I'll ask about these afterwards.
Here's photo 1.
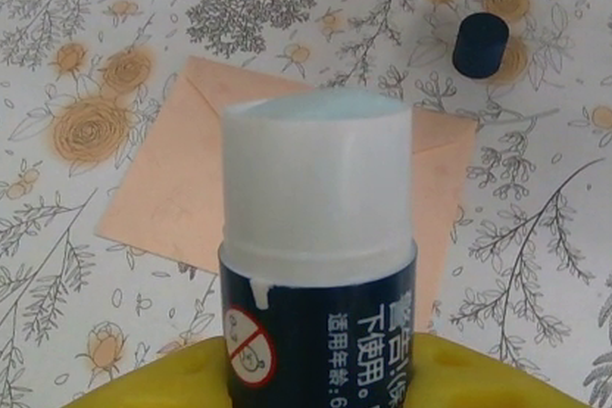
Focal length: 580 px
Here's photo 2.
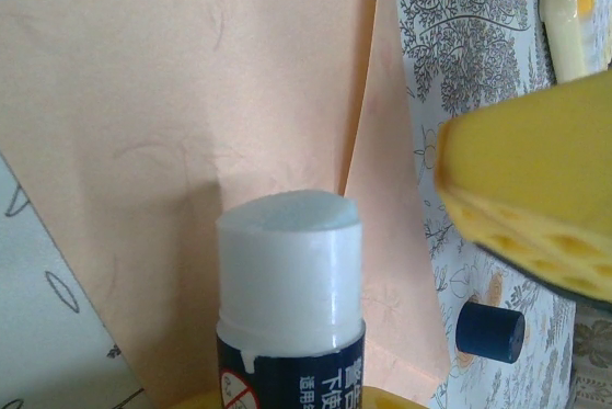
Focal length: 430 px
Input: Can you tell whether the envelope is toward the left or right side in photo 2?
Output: left
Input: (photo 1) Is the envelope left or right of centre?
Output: left
